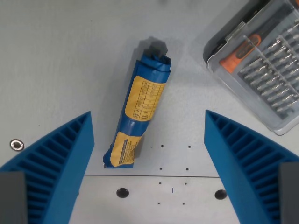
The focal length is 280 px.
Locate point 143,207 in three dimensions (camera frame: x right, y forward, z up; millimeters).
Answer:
(-12, 419, -137)

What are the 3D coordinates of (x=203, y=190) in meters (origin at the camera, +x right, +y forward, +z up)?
(0.075, 0.407, -0.108)

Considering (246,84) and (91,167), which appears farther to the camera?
(91,167)

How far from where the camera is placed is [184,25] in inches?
12.01

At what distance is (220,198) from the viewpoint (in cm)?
41.4

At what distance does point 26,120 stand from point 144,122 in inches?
5.92

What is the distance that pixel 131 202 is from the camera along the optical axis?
1.362 ft

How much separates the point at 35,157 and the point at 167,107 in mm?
250

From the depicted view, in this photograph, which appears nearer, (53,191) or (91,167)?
(53,191)

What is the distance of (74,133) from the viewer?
12.9 centimetres

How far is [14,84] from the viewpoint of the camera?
1.087 ft

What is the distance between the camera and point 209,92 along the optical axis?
0.339 meters

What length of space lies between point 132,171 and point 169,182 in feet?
0.183

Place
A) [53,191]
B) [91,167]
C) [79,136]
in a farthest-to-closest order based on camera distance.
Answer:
1. [91,167]
2. [79,136]
3. [53,191]

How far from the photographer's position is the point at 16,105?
343 millimetres

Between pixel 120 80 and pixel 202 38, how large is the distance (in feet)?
0.342

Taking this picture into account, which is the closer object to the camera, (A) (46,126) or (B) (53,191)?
(B) (53,191)

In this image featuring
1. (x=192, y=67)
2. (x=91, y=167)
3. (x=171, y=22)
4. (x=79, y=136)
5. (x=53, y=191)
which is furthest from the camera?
(x=91, y=167)

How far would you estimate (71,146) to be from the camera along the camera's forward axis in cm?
12.2

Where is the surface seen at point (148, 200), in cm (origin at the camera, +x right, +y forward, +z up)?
(-0.5, 41.3, -12.4)

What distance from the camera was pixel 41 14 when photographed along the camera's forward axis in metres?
0.298

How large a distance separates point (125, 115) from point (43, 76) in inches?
4.12

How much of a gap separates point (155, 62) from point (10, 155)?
0.232 metres
